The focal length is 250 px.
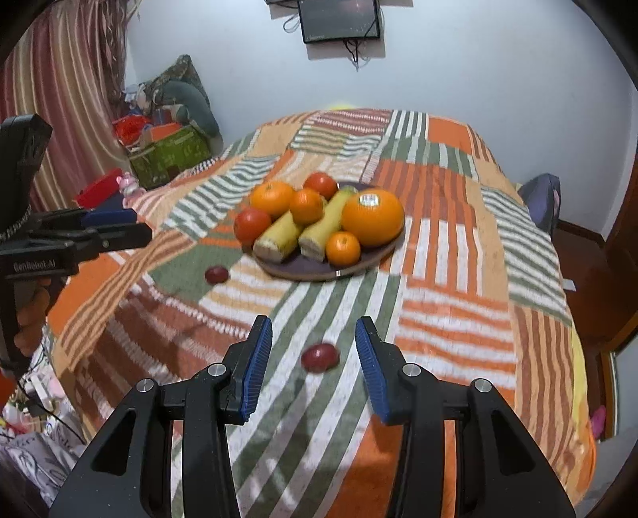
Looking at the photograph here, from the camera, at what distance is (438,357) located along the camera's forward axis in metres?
0.161

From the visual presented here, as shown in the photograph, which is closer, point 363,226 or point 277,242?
point 363,226

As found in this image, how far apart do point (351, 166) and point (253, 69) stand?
126.7cm

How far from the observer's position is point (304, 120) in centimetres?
55.6

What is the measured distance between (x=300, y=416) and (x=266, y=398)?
3.0 cm

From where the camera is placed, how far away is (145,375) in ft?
0.556

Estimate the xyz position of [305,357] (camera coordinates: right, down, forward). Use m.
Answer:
(-0.004, 0.067, 0.169)

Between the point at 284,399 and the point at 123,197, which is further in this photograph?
the point at 123,197

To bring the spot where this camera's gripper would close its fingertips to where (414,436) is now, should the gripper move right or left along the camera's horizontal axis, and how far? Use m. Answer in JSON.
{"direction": "right", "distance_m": 0.025}

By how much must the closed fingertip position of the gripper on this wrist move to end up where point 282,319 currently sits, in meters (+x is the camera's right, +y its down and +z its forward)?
(-0.026, 0.012, 0.082)

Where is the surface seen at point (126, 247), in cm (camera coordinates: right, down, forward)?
(-12.9, -1.2, 13.6)

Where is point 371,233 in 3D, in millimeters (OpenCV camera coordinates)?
(59, -30, 234)

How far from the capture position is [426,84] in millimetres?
899

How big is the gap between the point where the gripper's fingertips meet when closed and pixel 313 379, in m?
0.061

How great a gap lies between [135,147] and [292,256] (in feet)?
5.409

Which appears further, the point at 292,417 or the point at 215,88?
the point at 215,88

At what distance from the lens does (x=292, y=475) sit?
112 mm

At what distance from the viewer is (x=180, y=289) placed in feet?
0.866

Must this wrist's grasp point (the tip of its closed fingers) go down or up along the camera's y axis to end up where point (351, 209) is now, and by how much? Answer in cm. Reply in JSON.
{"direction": "up", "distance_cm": 9.1}

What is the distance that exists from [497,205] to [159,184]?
172.4 cm

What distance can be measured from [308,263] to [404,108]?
48.53 inches

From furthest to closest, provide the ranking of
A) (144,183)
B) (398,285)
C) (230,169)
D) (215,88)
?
(144,183) → (215,88) → (230,169) → (398,285)

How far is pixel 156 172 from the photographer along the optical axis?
128.3cm

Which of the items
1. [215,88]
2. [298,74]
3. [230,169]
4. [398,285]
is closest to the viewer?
[398,285]

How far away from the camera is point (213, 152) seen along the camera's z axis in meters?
1.600

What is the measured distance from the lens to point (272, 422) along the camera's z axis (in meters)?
0.142

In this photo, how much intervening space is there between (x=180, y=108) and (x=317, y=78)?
2.933ft
